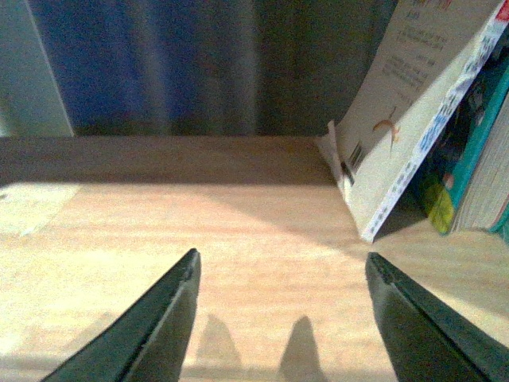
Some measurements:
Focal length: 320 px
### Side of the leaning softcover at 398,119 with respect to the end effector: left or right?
right

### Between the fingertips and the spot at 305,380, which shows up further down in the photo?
the spot at 305,380

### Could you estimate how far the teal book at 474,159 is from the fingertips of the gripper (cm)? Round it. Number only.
17

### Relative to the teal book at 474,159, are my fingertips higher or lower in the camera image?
lower

